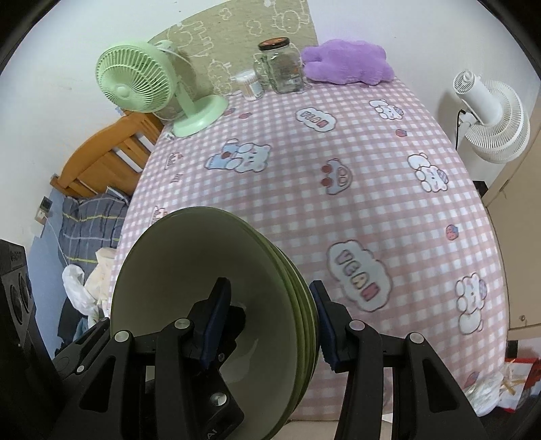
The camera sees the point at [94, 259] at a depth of 71 cm.
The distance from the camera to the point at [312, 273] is 25 cm.
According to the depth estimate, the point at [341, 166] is 30 cm from the camera.
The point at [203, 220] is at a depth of 10 cm.
